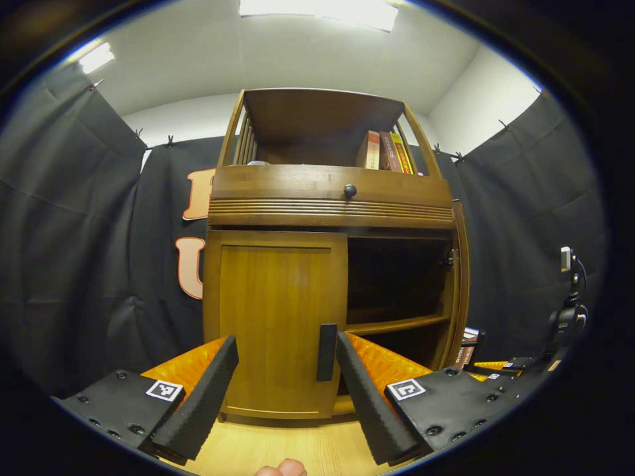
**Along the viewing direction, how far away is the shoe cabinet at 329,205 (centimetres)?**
Estimated at 40.4 centimetres.

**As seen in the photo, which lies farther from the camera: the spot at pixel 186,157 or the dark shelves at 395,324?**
The spot at pixel 186,157 is the farther one.

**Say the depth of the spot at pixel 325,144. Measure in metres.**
Roughly 0.842 metres.

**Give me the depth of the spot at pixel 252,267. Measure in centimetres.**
About 37.3 centimetres from the camera.

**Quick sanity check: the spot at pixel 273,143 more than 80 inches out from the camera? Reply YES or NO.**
NO

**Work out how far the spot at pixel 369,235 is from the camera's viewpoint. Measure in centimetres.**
The depth is 41.6 centimetres.

